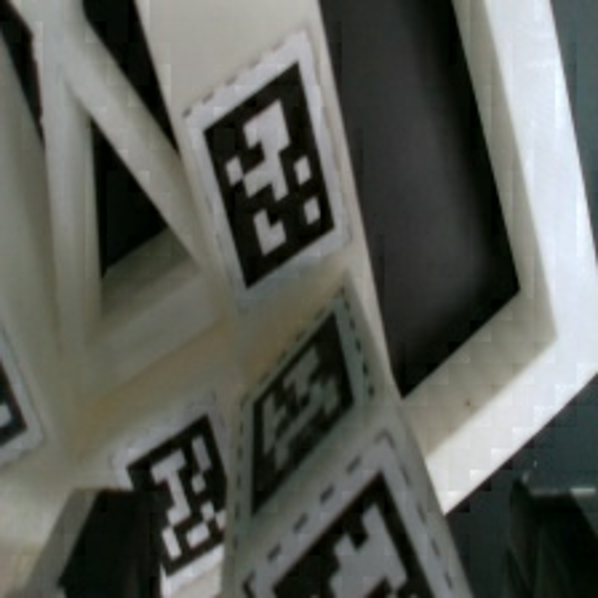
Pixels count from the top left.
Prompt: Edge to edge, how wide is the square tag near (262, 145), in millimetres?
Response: It's about 24 mm across.

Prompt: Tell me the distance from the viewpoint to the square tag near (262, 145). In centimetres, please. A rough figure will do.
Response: About 8 cm.

